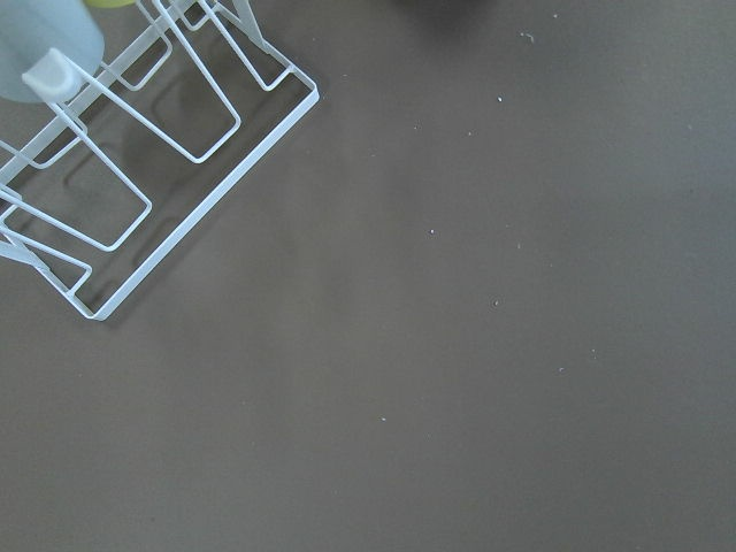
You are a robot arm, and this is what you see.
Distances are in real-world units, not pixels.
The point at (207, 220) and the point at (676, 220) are 32.5 cm apart.
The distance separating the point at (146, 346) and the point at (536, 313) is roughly 26.5 cm.
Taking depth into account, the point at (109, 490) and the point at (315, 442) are 13.9 cm apart.
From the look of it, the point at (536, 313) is 35.9 cm from the camera.
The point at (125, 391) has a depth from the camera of 36.1 cm.
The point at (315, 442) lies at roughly 35.0 cm from the camera.
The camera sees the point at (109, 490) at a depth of 35.0 cm.
